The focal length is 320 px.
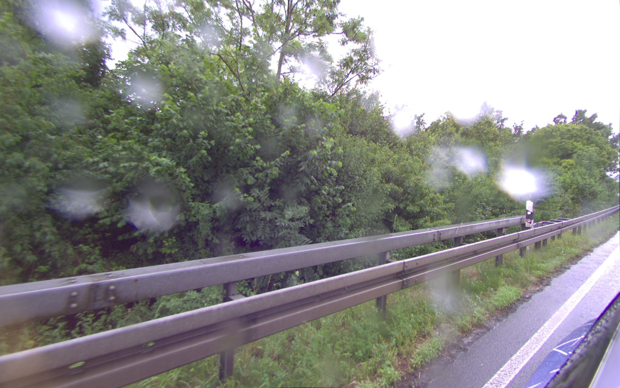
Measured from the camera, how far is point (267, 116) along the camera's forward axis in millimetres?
5912

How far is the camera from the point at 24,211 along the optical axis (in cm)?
361

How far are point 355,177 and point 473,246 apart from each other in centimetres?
504

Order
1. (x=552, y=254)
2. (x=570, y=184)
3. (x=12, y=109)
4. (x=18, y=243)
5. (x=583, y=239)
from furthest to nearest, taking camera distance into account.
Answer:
(x=570, y=184)
(x=583, y=239)
(x=552, y=254)
(x=12, y=109)
(x=18, y=243)

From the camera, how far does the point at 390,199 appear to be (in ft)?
21.7

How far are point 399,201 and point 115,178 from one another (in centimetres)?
524

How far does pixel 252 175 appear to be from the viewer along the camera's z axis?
15.5ft

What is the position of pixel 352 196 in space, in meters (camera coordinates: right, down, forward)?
(0.81, 0.11, 5.50)

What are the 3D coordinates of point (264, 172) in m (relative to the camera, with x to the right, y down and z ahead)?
(-0.60, -0.25, 4.66)

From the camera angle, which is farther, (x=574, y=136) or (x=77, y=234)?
(x=574, y=136)

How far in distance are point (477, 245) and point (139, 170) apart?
9085 mm

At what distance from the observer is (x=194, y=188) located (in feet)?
15.4

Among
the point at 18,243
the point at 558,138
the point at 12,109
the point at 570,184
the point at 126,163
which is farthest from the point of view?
the point at 558,138

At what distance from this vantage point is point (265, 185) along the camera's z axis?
15.5 ft

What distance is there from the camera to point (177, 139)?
4302 mm

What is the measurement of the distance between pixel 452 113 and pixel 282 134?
50.3 feet

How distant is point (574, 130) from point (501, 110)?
26.4 feet

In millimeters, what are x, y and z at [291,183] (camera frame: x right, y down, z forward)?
(-239, -101, 5159)

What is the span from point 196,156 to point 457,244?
6.22m

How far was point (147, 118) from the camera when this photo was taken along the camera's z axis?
4.66 meters

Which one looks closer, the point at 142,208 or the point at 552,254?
the point at 142,208

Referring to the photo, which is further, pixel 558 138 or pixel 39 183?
pixel 558 138

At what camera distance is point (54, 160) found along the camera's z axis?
4007 mm
